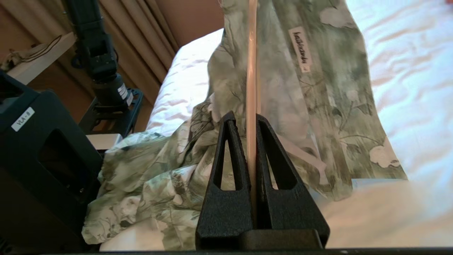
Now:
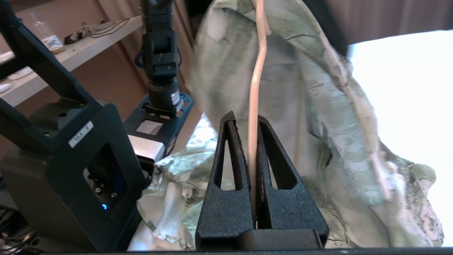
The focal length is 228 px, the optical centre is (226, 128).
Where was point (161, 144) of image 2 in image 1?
[118, 135]
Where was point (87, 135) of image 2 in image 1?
[30, 120]
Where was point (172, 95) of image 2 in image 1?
[118, 89]
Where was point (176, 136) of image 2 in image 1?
[133, 126]
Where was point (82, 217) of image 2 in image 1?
[48, 201]
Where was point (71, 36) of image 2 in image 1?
[1, 66]
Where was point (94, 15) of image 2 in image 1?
[21, 40]
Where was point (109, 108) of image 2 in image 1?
[48, 95]
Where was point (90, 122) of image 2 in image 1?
[30, 108]
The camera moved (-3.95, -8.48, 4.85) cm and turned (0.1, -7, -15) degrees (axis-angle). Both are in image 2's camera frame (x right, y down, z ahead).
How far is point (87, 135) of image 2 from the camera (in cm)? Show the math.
In image 1: (30, 120)
Lens distortion: small
Without the rotation = (30, 120) rotated by (-0.1, 7, 15) degrees = (81, 78)
Shift in y = 78 - 135 = -57 px
Pixels from centre = 78 - 128 = -50 px
Depth = (focal length * move down - pixels from centre * move ahead) / shift = (228 * (-8.48) - (-50) * 4.85) / (-57) = (-1933.44 - (-242.5)) / (-57) = -1690.94 / (-57) = 29.7 cm
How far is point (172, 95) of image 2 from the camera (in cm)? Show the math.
In image 1: (118, 89)
Lens distortion: small
Without the rotation = (118, 89) rotated by (-0.1, 7, 15) degrees = (163, 69)
Shift in y = 69 - 95 = -26 px
Pixels from centre = 69 - 128 = -59 px
Depth = (focal length * move down - pixels from centre * move ahead) / shift = (228 * (-8.48) - (-59) * 4.85) / (-26) = (-1933.44 - (-286.15)) / (-26) = -1647.29 / (-26) = 63.4 cm
